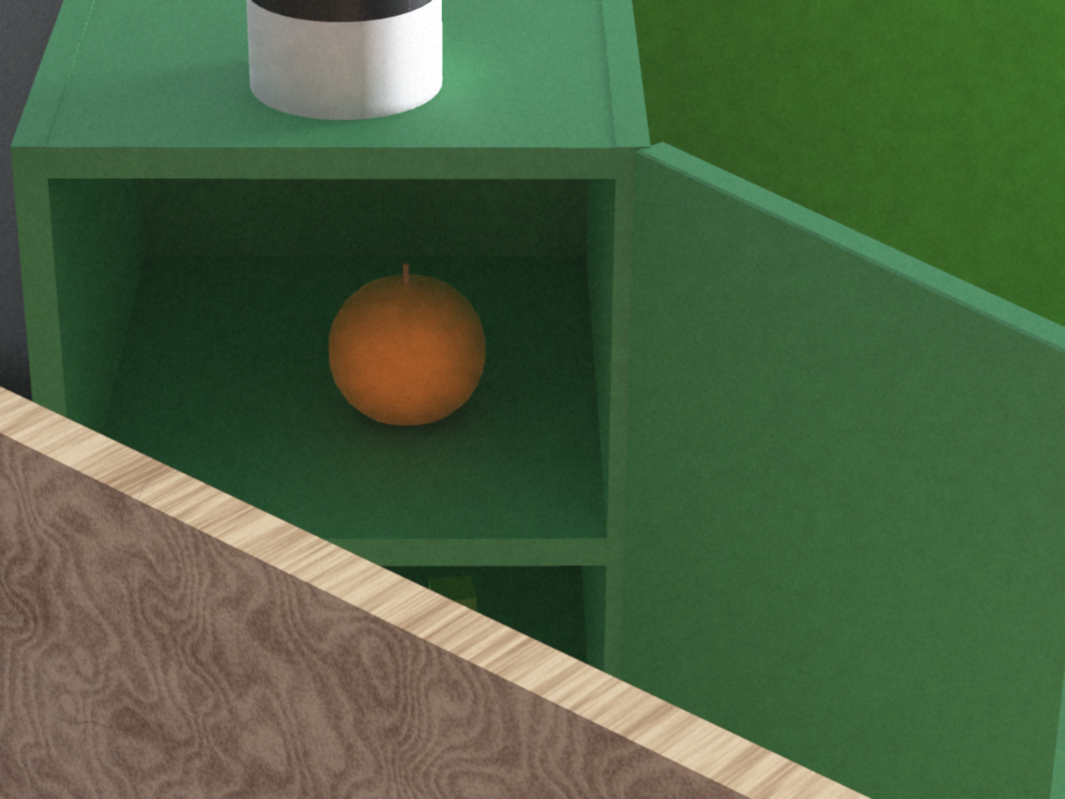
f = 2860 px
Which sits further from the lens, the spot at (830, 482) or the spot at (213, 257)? The spot at (213, 257).
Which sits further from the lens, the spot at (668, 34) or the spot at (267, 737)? The spot at (668, 34).
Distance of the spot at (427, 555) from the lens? 1164 millimeters.
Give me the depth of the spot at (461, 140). 1084 millimeters.
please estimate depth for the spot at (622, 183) 1086 millimeters.
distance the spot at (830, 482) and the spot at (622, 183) 140 millimeters.
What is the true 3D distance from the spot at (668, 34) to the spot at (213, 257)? 725 millimeters.
